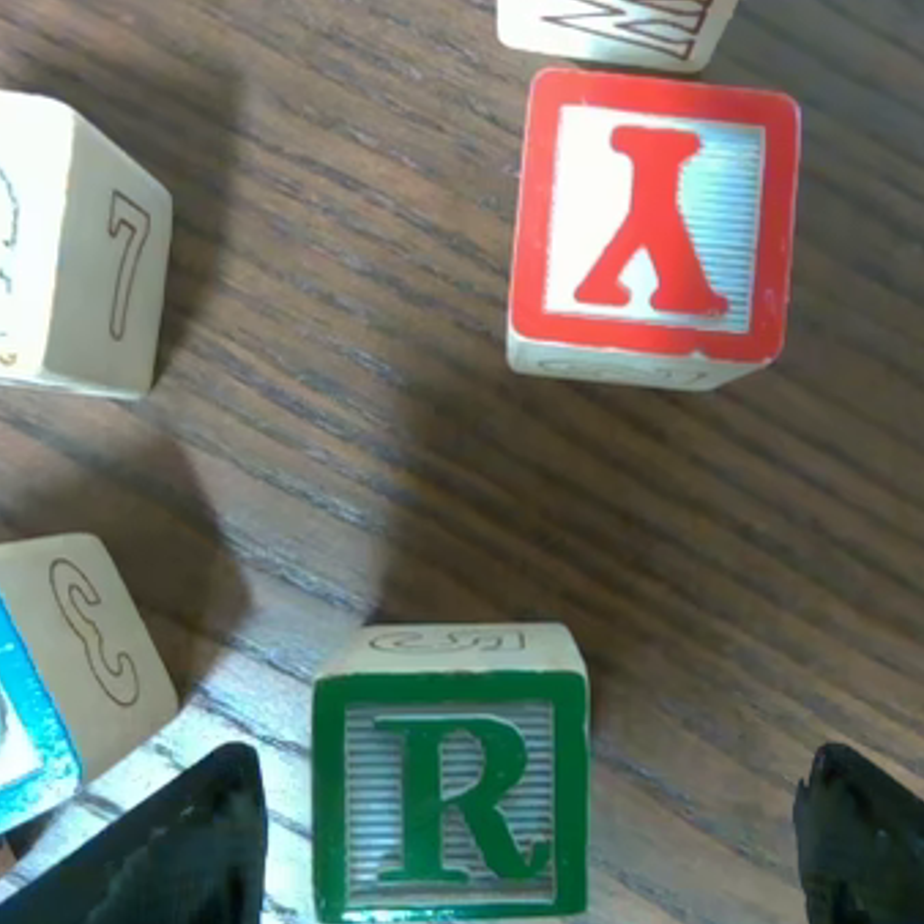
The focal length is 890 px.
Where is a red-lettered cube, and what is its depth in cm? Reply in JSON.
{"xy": [662, 157], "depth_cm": 9.6}
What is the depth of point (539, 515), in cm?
12.6
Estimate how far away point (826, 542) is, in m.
0.128
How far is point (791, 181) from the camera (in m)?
0.097
